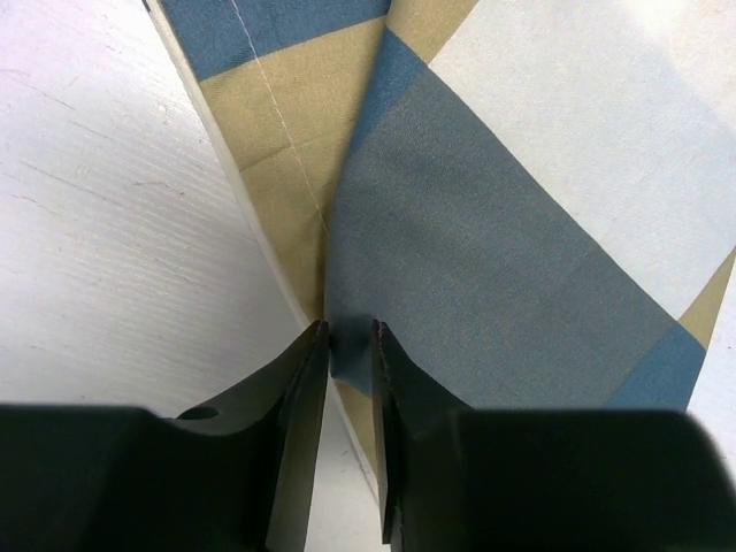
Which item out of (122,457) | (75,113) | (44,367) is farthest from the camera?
(44,367)

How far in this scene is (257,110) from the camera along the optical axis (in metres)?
0.144

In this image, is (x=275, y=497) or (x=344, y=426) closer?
(x=275, y=497)

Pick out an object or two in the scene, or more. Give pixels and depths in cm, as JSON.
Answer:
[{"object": "placemat", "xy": [507, 230], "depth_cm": 17.0}]

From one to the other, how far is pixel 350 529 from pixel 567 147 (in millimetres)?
185

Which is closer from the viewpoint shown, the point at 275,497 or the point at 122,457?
the point at 122,457

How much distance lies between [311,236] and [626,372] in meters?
0.153

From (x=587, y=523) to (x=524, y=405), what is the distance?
0.175 metres

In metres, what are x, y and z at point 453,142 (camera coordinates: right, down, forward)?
(0.030, -0.049, 0.156)

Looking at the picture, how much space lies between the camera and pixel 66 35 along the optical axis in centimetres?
13.2

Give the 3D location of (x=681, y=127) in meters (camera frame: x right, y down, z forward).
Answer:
(0.121, -0.060, 0.173)

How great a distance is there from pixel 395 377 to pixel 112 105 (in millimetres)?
122

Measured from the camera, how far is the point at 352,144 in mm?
151

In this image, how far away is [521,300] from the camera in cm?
17.9

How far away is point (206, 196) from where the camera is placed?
151mm

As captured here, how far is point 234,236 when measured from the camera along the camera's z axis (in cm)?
15.6

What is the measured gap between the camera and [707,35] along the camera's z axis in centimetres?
16.4

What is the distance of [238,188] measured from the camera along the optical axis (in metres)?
0.151
